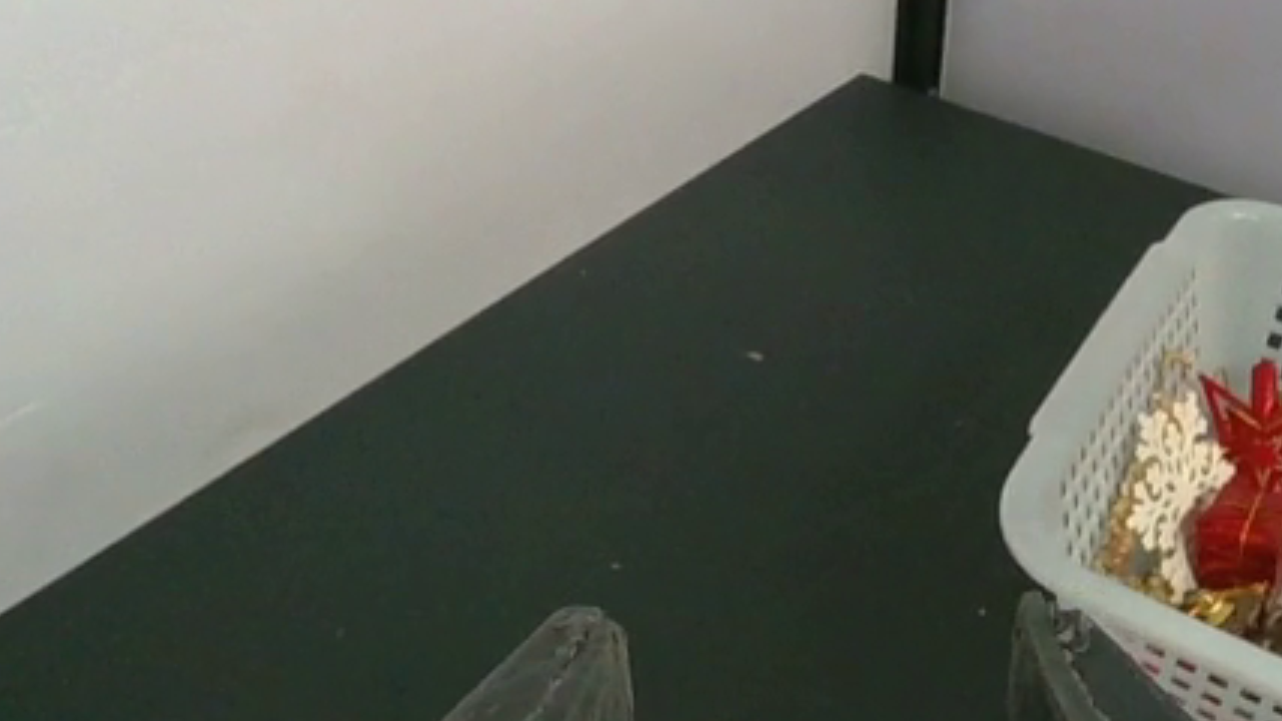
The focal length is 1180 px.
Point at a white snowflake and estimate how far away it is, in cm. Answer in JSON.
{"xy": [1181, 464], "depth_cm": 48.9}
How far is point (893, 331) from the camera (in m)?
0.634
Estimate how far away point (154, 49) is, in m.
0.443
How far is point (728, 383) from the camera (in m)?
0.599
